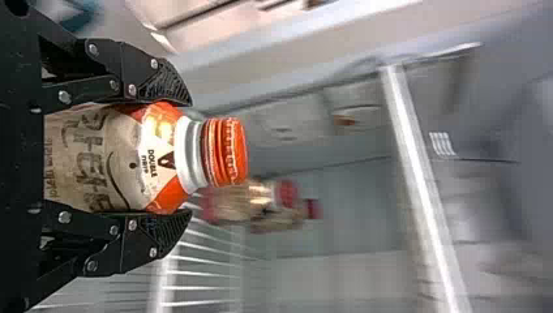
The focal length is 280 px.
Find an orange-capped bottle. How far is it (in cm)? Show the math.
Position in the image: (133, 155)
Opposite edges: (146, 104), (146, 209)
Size in the image = 209 - 104 = 105 px
Actual size ≈ 5.3 cm
Depth = focal length × actual size / size in the image = 280 × 5.3 / 105 = 14.1 cm
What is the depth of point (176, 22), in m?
1.279
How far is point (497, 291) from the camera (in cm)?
47.0
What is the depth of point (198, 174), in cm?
15.4
